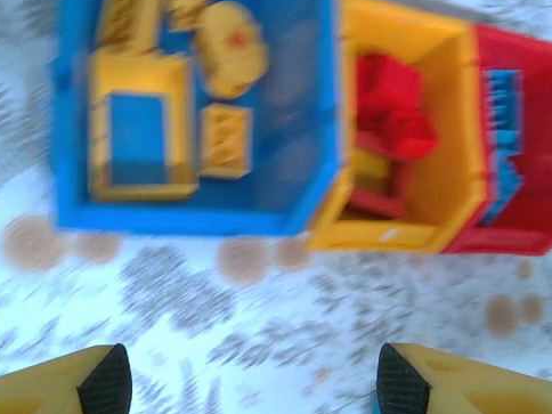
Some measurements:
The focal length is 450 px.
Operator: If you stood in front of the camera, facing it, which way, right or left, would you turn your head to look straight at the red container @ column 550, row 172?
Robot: Left
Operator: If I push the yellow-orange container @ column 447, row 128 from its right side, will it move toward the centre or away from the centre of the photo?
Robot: Toward the centre
